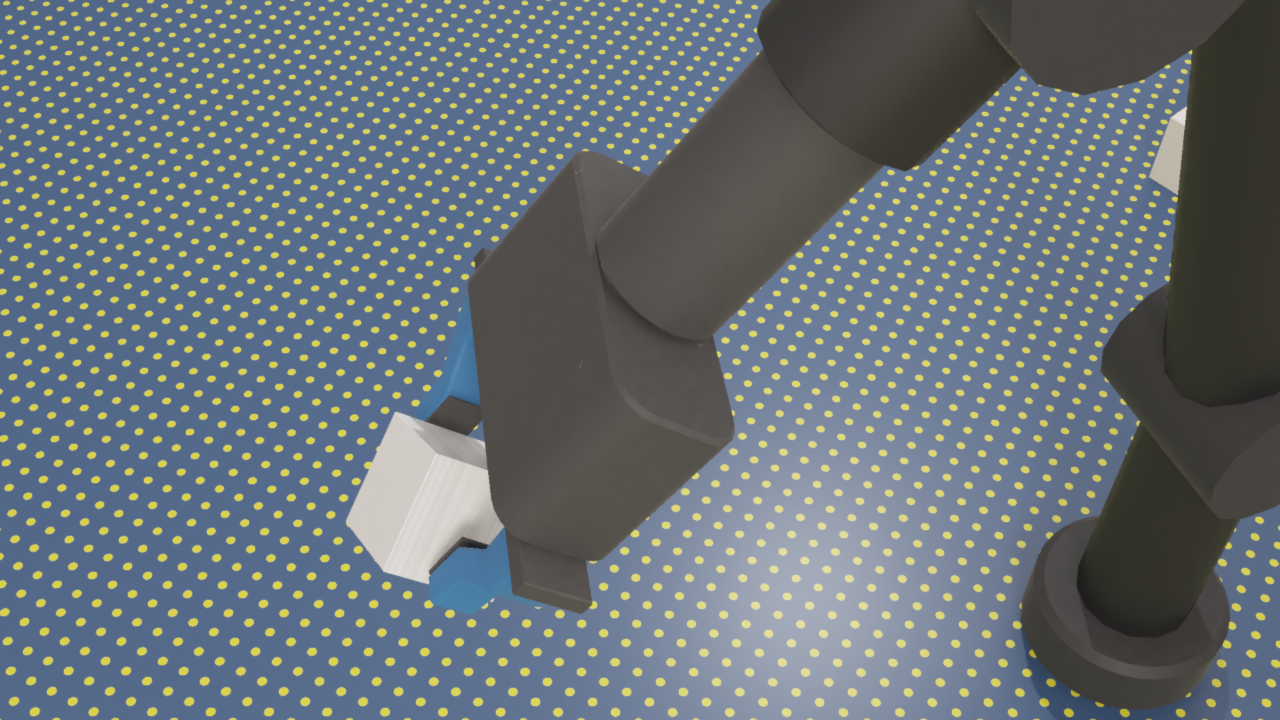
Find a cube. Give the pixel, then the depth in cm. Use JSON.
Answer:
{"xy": [423, 497], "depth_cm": 44.9}

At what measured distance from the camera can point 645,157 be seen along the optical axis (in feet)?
3.185

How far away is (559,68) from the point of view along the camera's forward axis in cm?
102.5

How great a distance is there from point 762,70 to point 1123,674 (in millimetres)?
435

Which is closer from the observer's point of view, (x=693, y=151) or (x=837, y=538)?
(x=693, y=151)

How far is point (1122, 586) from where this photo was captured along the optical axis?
69.3 centimetres

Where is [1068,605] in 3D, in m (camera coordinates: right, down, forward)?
(0.196, 0.112, 0.723)

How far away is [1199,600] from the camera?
72.8cm

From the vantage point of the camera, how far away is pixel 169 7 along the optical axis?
1054 millimetres

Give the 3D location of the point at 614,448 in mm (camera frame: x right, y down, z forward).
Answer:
(-6, 22, 387)

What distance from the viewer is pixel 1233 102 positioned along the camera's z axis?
47.1cm

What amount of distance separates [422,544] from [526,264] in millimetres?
86

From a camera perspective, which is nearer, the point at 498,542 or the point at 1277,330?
the point at 498,542

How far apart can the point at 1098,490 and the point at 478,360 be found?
46.9 cm

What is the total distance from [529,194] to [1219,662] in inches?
18.15

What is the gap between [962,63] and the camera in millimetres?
344

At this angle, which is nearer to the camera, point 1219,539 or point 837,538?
point 1219,539

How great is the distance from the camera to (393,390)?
0.840 meters
